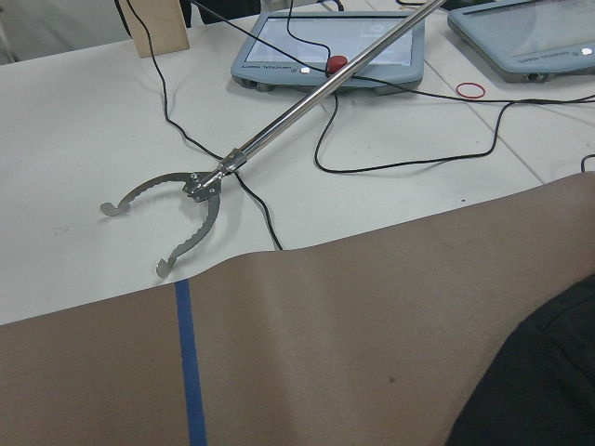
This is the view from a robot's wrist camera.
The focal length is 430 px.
Q: Estimate the true distance between the point at (382, 370) and the point at (496, 73). Roughly is fine.
A: 57 centimeters
Q: Please give distance of the point at (66, 365) from the point at (480, 77). Roughly is fine.
A: 66 centimeters
Q: I'm wondering how far the point at (173, 317) is from the point at (87, 425). Roughly is fine.
A: 8 centimeters
